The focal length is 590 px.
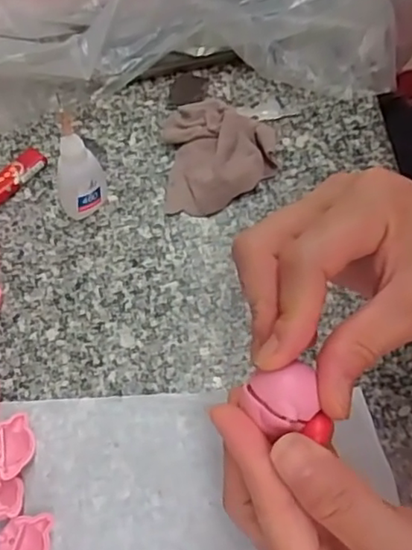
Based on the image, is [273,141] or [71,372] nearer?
[71,372]

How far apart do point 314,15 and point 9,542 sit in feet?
1.302

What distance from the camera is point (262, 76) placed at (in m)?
0.487

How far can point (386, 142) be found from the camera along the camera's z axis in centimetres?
46.2

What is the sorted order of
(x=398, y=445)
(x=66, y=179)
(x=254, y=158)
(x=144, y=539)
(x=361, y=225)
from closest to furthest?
(x=361, y=225) → (x=144, y=539) → (x=398, y=445) → (x=66, y=179) → (x=254, y=158)

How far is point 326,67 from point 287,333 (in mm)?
339

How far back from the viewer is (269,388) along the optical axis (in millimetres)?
217

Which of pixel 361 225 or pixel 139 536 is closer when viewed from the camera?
pixel 361 225

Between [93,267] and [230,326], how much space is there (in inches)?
4.02

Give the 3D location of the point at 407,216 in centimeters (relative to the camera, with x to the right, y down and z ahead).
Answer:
(7.3, -2.1, 22.3)

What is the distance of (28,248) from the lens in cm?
40.7

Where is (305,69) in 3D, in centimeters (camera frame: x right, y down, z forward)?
(7.8, -16.2, 48.9)

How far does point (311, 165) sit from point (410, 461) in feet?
0.719

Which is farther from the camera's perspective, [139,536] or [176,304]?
[176,304]

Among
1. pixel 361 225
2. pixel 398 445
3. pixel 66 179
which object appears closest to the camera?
pixel 361 225

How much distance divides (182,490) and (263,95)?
0.312 metres

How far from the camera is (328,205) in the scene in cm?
23.3

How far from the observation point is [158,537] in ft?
1.033

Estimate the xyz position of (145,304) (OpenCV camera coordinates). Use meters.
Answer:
(-0.040, 0.020, 0.388)

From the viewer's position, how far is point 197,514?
322 mm

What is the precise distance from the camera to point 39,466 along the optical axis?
332 mm

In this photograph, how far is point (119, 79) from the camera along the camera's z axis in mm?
445

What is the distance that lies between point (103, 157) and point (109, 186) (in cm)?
2.9
